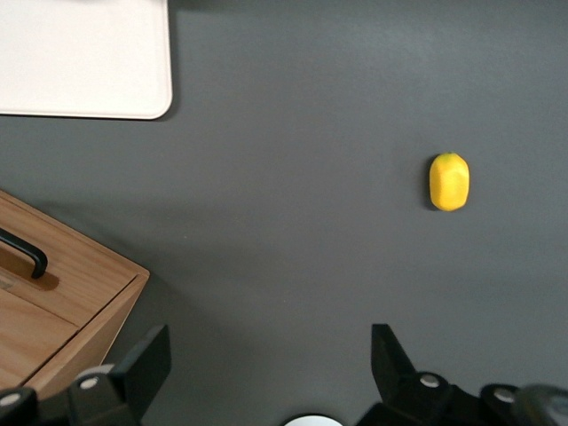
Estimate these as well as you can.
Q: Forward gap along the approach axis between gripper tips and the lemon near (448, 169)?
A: 312 mm.
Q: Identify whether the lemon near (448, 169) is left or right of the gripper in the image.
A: Right.
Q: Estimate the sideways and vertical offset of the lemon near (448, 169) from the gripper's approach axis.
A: 222 mm to the right, 73 mm up.
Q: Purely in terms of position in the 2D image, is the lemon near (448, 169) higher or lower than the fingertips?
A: Higher.
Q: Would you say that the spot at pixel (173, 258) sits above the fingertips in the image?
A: Yes.
